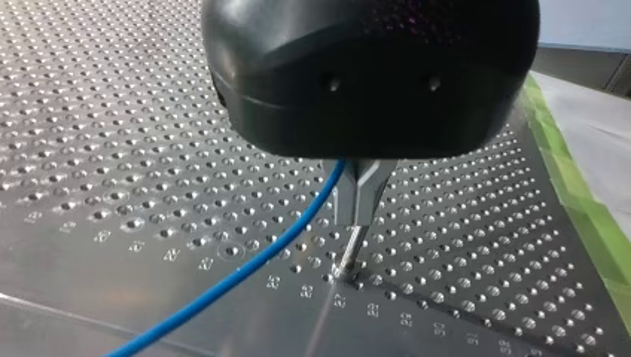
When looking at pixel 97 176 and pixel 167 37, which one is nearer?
pixel 97 176

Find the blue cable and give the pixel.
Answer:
(246,271)

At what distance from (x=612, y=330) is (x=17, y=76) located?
48.1cm

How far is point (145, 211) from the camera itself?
28.1cm

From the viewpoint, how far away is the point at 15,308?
0.210m

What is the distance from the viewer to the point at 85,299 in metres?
0.223

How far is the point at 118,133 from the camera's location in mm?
343

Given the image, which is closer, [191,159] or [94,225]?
[94,225]

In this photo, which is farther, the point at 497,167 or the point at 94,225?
the point at 497,167

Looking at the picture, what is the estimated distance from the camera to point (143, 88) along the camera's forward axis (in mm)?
402

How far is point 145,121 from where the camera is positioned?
1.184ft

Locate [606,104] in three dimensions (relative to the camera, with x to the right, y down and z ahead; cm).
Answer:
(46.1, -14.2, 73.1)

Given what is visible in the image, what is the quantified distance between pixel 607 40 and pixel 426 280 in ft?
2.266

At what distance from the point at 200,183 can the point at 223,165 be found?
0.030m

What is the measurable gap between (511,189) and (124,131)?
336mm

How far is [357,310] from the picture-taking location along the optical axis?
0.852ft

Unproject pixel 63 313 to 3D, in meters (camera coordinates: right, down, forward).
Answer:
(-0.122, 0.057, 0.214)

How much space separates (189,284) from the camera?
24.5 cm
